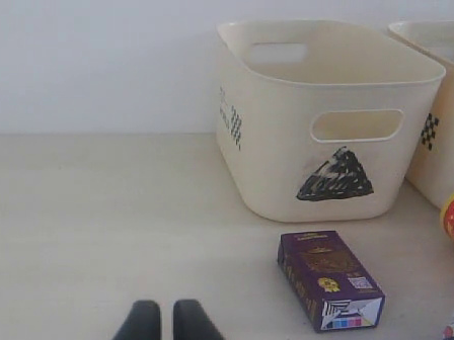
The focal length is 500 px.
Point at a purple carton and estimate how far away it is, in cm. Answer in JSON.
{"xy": [341, 298], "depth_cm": 35.3}
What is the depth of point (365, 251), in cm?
45.9
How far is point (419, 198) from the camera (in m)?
0.543
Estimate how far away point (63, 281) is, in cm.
41.6
